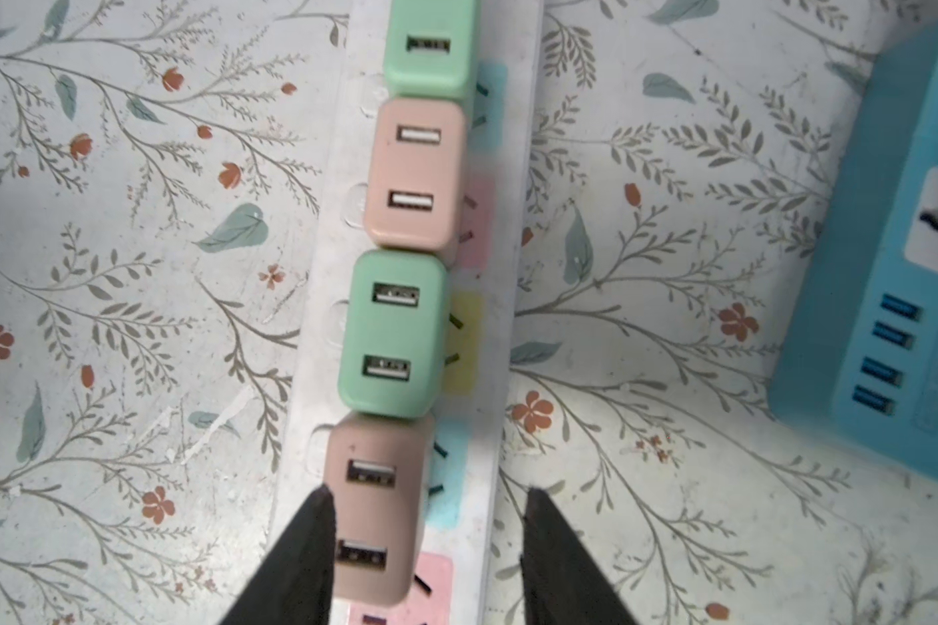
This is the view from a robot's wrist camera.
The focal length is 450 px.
Query: What forward distance along the gripper's pointing direction separates the fingertips from the white power strip near (510, 7)?
Result: 13.7 cm or so.
Query: How deep is the teal socket block near (920, 283) relative to the fingertips, in the gripper's pointing direction?
Result: I'd say 6.8 cm.
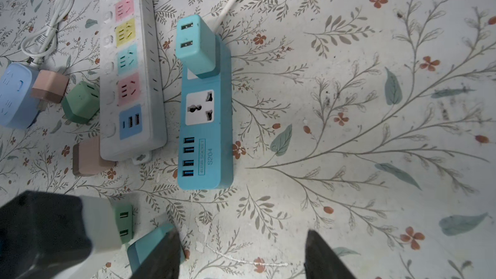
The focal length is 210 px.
Query: What forward distance along the gripper's pointing direction separates the fingertips from the blue strip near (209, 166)?
Result: 10.3 cm or so.
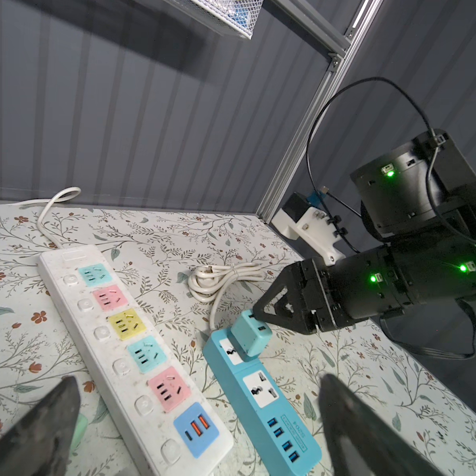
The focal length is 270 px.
Query: What forward distance along the gripper's pointing direction separates the fingertips from the teal plug?
Result: 17.4 cm or so.
